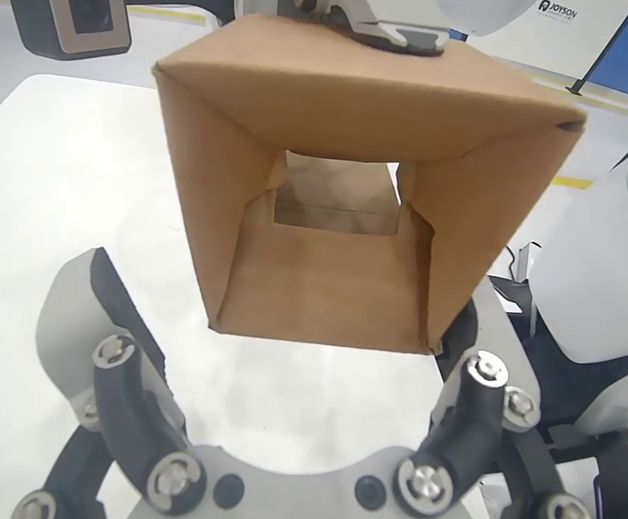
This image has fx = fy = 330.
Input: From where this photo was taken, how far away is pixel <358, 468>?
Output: 6.2 cm.
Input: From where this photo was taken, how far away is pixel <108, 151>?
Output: 45.6 cm.
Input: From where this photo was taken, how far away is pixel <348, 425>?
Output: 31.1 cm.
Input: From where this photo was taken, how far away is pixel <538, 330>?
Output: 69.1 cm.
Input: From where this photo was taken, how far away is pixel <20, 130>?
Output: 43.9 cm.
